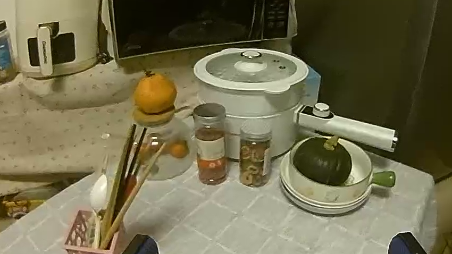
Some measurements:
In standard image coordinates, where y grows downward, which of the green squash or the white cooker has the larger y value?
the green squash
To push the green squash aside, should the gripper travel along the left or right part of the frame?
right
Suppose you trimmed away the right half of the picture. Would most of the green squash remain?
no
